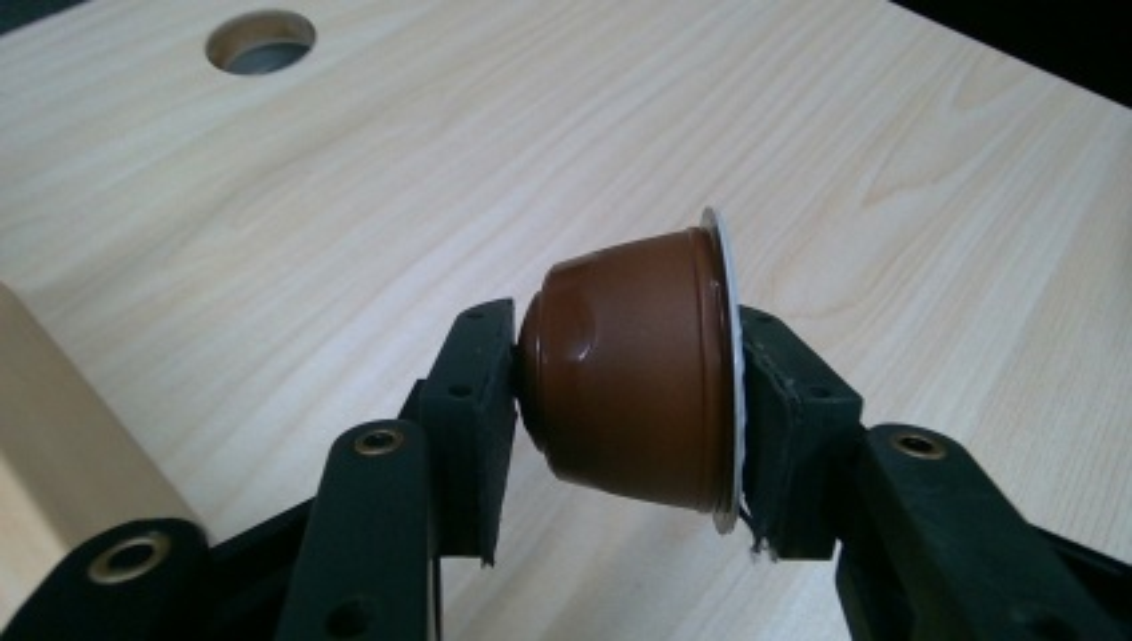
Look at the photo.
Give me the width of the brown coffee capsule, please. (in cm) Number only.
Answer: 3.2
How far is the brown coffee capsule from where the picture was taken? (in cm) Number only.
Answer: 8.3
